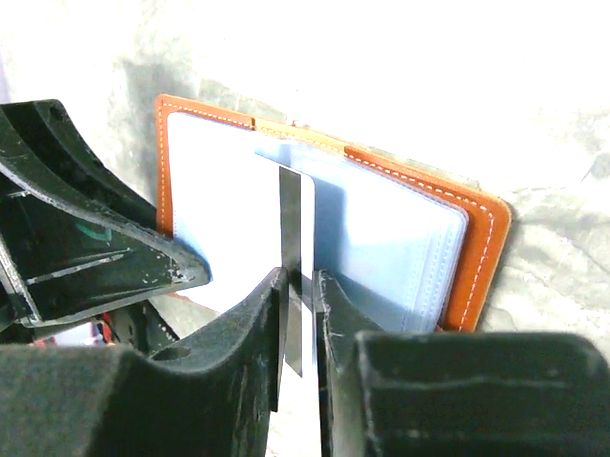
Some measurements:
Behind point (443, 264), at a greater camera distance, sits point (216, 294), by 9 centimetres.
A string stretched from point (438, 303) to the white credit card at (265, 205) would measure 7 centimetres.
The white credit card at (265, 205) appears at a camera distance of 16 centimetres.
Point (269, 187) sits 15 centimetres from the camera.
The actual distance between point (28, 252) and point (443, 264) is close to 18 centimetres.
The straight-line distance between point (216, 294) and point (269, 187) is 8 centimetres.
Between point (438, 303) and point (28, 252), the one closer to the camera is point (438, 303).
